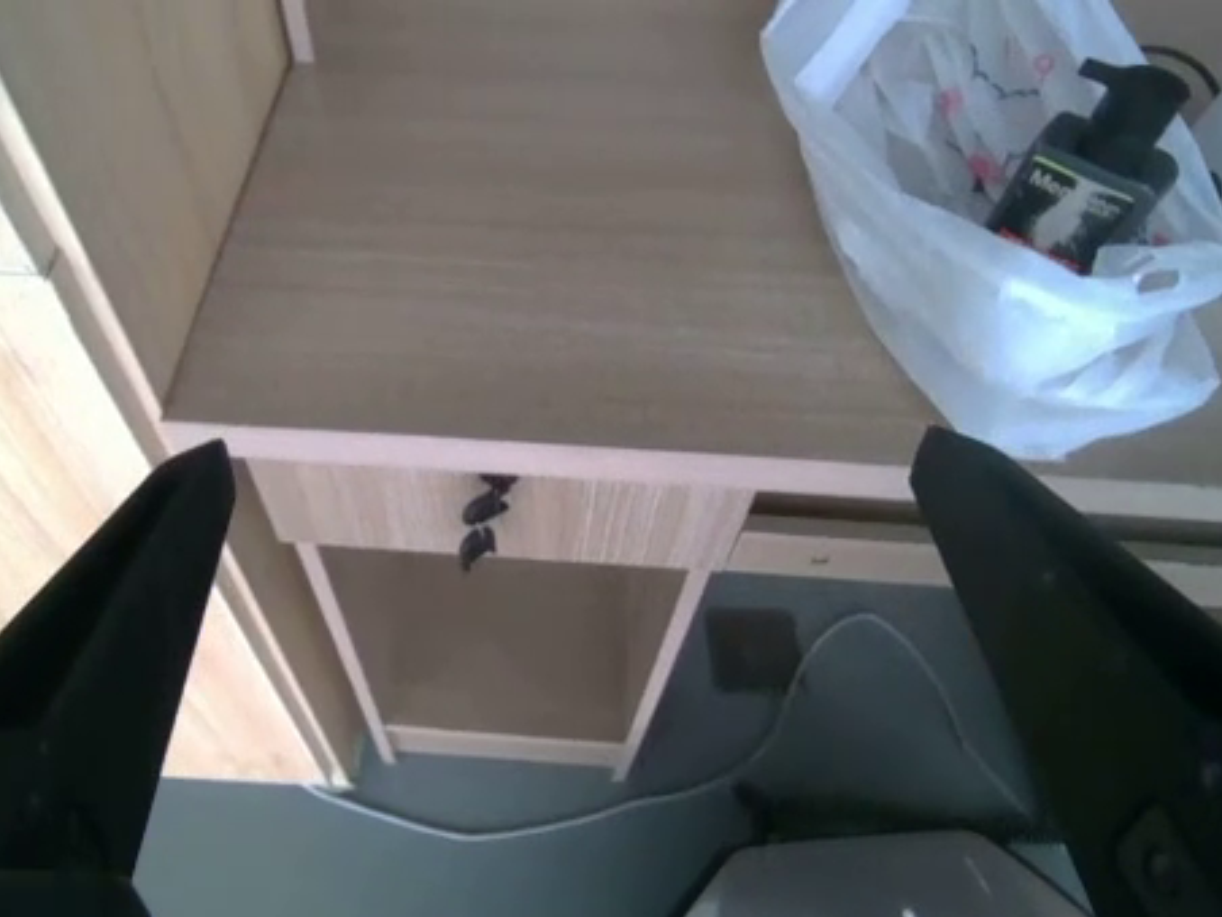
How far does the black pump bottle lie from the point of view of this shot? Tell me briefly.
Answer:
The black pump bottle sits about 43.3 centimetres away.
